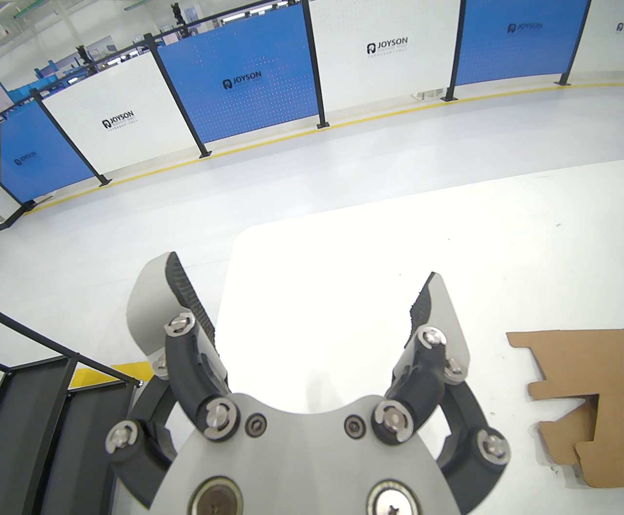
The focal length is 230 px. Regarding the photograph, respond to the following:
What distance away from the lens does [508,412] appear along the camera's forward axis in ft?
0.71

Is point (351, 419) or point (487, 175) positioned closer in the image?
point (351, 419)

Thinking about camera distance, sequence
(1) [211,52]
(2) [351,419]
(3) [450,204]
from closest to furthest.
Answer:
(2) [351,419]
(3) [450,204]
(1) [211,52]

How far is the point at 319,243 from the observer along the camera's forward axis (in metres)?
0.42

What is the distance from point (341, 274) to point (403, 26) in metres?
2.96

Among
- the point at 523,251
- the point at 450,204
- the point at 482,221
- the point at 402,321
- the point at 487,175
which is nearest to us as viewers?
the point at 402,321

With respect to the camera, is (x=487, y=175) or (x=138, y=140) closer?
(x=487, y=175)

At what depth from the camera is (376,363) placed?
0.897 feet

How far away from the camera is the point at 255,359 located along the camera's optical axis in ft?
0.99

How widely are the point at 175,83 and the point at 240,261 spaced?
2.66 m

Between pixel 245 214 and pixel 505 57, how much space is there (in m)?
3.17

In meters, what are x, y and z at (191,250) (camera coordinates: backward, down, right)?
(-1.624, -0.095, -0.787)

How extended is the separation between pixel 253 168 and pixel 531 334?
7.820 feet

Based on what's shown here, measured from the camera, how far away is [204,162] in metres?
2.60

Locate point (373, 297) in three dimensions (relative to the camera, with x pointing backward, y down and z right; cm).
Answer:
(-33.2, 4.7, 9.9)

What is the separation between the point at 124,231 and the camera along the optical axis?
1.95m

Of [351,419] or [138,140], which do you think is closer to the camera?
[351,419]

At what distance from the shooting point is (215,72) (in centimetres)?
212.7

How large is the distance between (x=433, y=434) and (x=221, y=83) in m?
2.92

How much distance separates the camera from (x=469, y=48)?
2.15 meters

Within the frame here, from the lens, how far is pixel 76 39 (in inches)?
102.20

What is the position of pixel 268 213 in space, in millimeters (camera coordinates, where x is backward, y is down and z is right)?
(-1736, -376, -264)

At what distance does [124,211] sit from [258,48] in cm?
198.9
